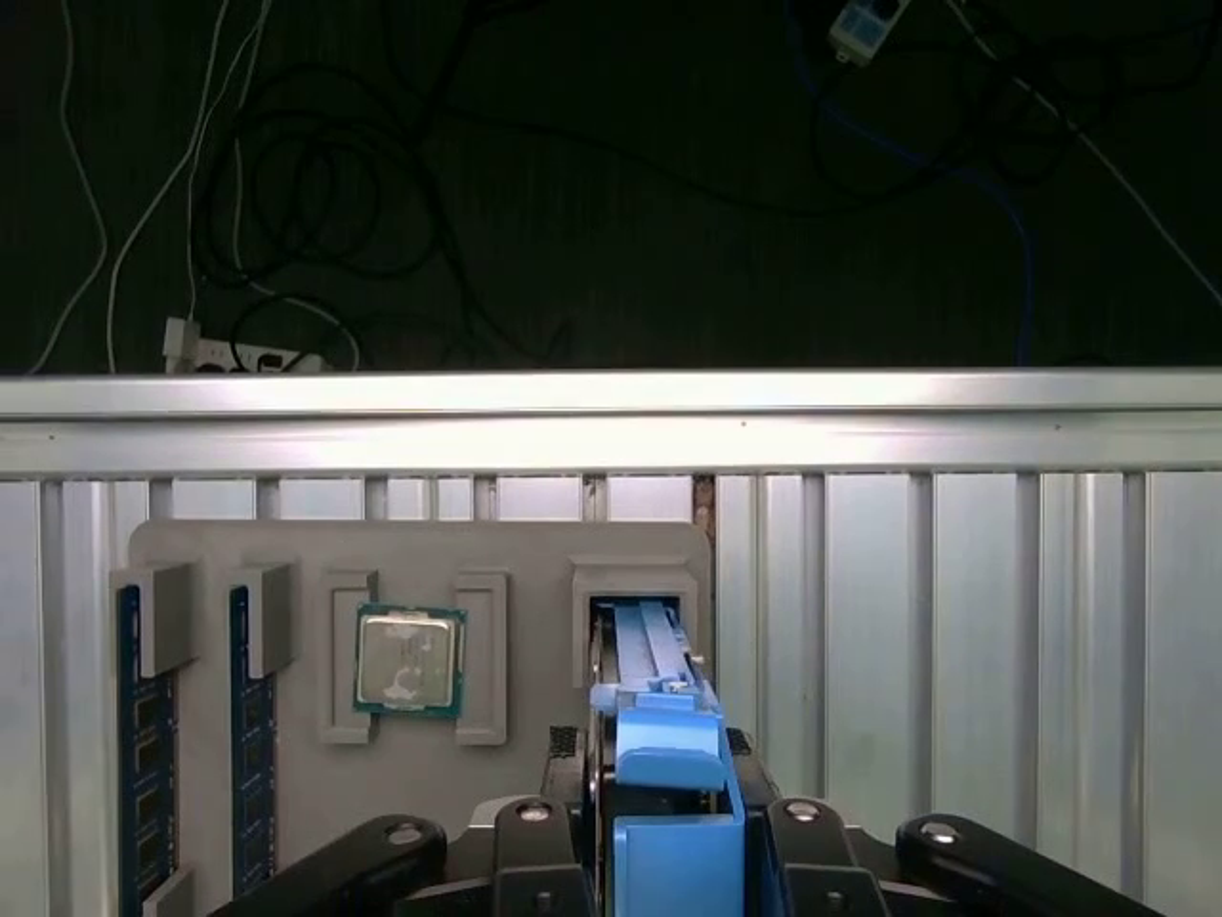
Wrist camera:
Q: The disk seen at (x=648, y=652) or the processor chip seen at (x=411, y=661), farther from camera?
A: The processor chip
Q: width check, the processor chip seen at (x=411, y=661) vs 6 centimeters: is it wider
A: No
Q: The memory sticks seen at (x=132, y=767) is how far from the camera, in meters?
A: 0.244 meters
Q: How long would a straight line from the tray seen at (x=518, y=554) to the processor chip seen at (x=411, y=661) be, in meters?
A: 0.051 meters
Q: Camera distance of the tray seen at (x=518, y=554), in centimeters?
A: 26.7 centimeters
